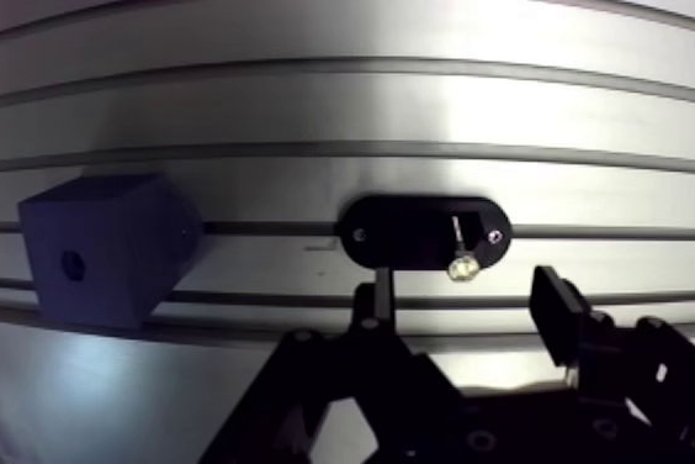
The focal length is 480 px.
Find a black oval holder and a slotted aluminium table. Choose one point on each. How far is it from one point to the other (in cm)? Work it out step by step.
Black oval holder: at (404, 232), depth ~ 27.7 cm
Slotted aluminium table: at (354, 110), depth ~ 26.8 cm
Gap across the image ~ 7.7 cm
Depth gap = 27.7 - 26.8 = 0.9 cm
Distance = sqrt(gap across the image**2 + depth gap**2) = sqrt(7.7**2 + 0.9**2) = 7.8 cm
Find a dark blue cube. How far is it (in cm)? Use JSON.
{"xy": [101, 247], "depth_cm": 22.1}
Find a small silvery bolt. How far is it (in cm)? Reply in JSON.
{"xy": [462, 269], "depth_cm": 24.6}
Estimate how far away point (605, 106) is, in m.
0.27
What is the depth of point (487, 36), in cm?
25.4
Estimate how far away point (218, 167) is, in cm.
27.8
